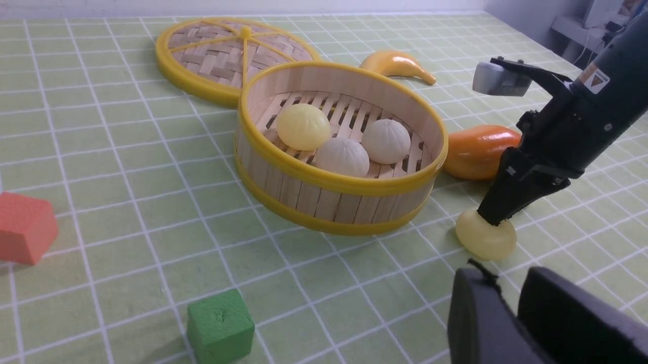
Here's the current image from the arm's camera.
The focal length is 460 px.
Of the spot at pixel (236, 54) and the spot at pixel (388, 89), the spot at pixel (388, 89) is higher.
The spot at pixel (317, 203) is 3 cm above the table.
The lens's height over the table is 30 cm.
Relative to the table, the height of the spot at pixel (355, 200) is 4 cm.
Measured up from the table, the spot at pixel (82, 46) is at 0 cm.
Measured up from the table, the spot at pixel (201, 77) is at 2 cm.
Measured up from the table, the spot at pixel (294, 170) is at 6 cm.
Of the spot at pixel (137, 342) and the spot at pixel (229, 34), the spot at pixel (137, 342) is lower.
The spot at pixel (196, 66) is 2 cm above the table.
